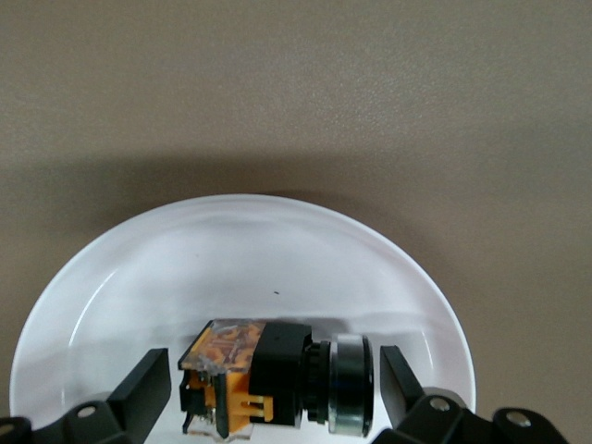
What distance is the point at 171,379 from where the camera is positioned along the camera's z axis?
0.154 m

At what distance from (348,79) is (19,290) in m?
0.160

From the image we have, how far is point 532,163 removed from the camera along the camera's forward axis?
5.69 inches

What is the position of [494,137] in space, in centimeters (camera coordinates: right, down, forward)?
(7.8, -3.4, 14.2)

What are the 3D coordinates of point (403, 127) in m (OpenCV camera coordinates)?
(0.042, -0.038, 0.140)

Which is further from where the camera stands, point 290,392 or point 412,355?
point 412,355

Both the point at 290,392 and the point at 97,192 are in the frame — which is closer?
the point at 290,392

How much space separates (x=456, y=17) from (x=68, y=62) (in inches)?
5.71

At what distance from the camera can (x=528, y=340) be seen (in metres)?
0.161

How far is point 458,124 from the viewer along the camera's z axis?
0.461ft

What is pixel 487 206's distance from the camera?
14.8 cm

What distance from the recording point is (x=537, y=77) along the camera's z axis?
13.8cm

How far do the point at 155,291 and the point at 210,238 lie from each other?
0.107 feet

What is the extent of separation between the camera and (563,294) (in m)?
0.157

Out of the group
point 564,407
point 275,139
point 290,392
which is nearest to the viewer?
point 290,392

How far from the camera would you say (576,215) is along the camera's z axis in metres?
0.150

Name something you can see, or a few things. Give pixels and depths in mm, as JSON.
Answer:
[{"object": "orange switch", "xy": [269, 374], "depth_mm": 121}]

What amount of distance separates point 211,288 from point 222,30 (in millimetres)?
99
